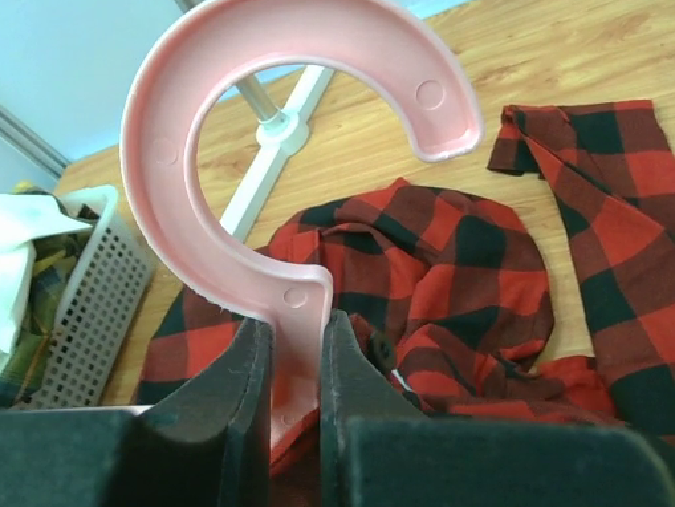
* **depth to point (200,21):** 10.0 cm
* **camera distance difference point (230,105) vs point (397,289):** 34.4 cm
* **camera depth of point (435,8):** 63.2 cm
